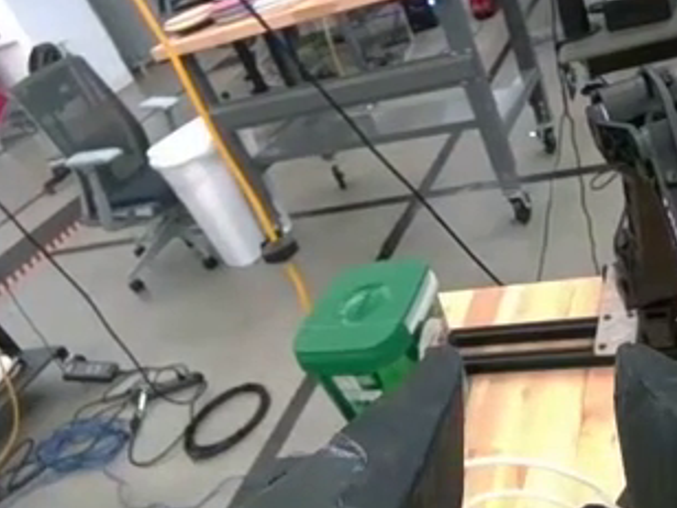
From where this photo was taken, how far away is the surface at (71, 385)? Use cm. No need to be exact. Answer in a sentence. The surface at (71, 385) appears at a camera distance of 323 cm.
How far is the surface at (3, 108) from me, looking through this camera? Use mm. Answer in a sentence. The camera is separated from the surface at (3, 108) by 5589 mm.
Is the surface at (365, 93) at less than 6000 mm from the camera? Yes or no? Yes
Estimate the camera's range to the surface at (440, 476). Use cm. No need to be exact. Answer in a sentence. The surface at (440, 476) lies at roughly 8 cm from the camera.
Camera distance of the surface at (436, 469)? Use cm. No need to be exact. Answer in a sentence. The camera sees the surface at (436, 469) at a depth of 7 cm.
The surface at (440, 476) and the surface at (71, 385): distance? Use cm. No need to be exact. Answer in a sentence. The estimated distance from the surface at (71, 385) to the surface at (440, 476) is 338 cm.
